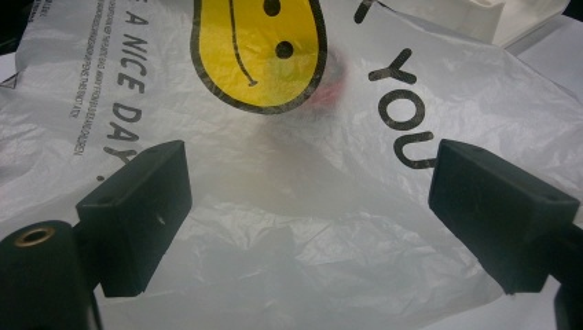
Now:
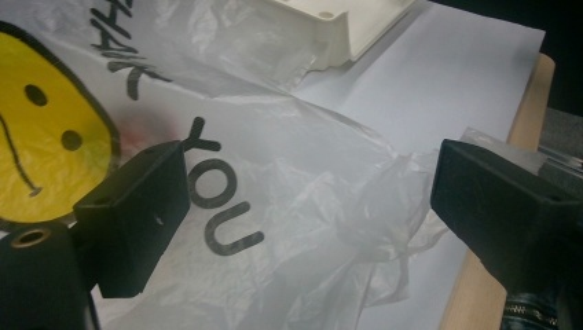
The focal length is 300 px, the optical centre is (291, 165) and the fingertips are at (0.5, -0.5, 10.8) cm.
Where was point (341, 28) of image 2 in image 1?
[494, 16]
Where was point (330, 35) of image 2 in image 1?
[480, 21]
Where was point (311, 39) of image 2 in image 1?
[459, 23]
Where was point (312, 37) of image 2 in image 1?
[460, 22]
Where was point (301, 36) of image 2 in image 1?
[451, 19]
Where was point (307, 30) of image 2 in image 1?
[458, 15]
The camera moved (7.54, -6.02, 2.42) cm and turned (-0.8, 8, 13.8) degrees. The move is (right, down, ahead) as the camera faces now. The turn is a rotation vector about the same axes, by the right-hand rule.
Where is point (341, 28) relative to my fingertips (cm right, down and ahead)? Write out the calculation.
Match in image 1: (494, 16)
Lens distortion: small
Without the rotation = (494, 16) rotated by (0.8, -8, -13.8) degrees = (402, -15)
Disparity in x = 402 - 341 = 61 px
Pixels from centre = 402 - 291 = 111 px
Depth = (focal length * move right - pixels from centre * move ahead) / disparity = (300 * 7.54 - 111 * 2.42) / 61 = (2262 - 268.62) / 61 = 1993.38 / 61 = 32.7 cm
Right of the camera = (x - centre x) * depth / focal length = (341 - 291) * 32.7 / 300 = 5.5 cm
Down from the camera = (y - centre y) * depth / focal length = (28 - 165) * 32.7 / 300 = -14.9 cm
From the fingertips = (right, down, depth) - fingertips = (5.5, -14.9, 32.7) - (0.5, -0.5, 10.8) = (5.0, -14.4, 21.9) cm
If I closed now, would that point be between the fingertips? no
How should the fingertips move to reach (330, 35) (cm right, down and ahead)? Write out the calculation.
Match in image 1: (480, 21)
Lens distortion: small
Without the rotation = (480, 21) rotated by (0.8, -8, -13.8) degrees = (391, -8)
Disparity in x = 391 - 330 = 61 px
Pixels from centre = 391 - 291 = 100 px
Depth = (focal length * move right - pixels from centre * move ahead) / disparity = (300 * 7.54 - 100 * 2.42) / 61 = (2262 - 242) / 61 = 2020 / 61 = 33.1 cm
Right of the camera ≈ 4.3 cm
Down from the camera ≈ -14.5 cm
From the fingertips = (right, down, depth) - fingertips = (4.3, -14.5, 33.1) - (0.5, -0.5, 10.8) = (3.8, -14.0, 22.3) cm
If I closed now, would that point be between the fingertips? no
